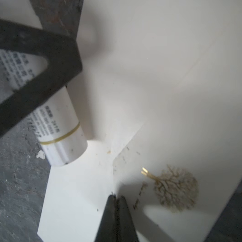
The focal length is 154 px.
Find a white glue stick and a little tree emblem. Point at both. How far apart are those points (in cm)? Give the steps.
White glue stick: at (60, 129), depth ≈ 8.1 cm
Little tree emblem: at (176, 191), depth ≈ 7.9 cm
Gap in the image plane ≈ 6.8 cm
Depth gap = 8.1 − 7.9 = 0.2 cm
Distance = √(gap in the image plane² + depth gap²) = √(6.8² + 0.2²) = 6.8 cm
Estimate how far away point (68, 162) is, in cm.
8.8
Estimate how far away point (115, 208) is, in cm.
8.6
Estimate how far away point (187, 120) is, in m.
0.072
